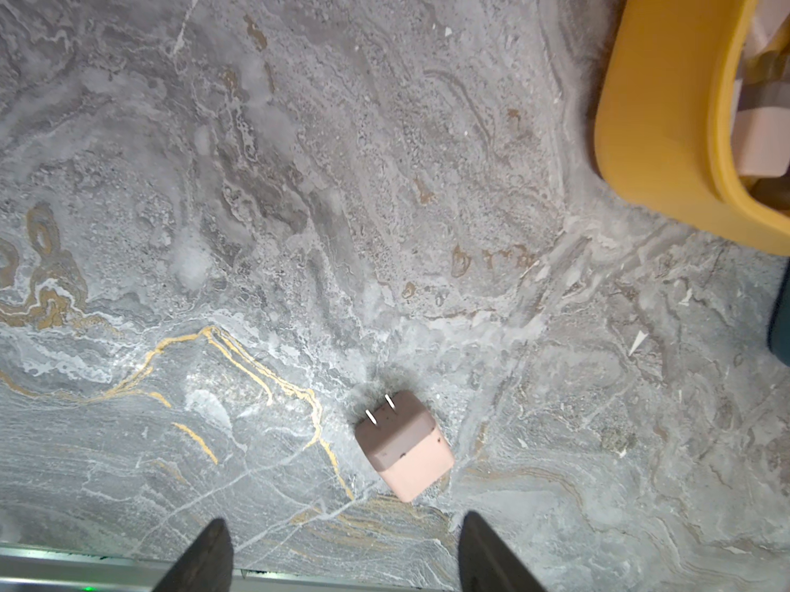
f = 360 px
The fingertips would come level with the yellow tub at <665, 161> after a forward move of 0.108 meters.
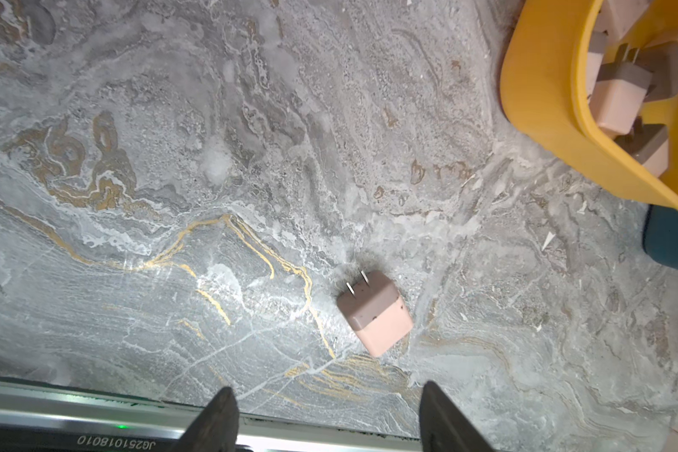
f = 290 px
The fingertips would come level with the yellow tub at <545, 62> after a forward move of 0.136 meters.
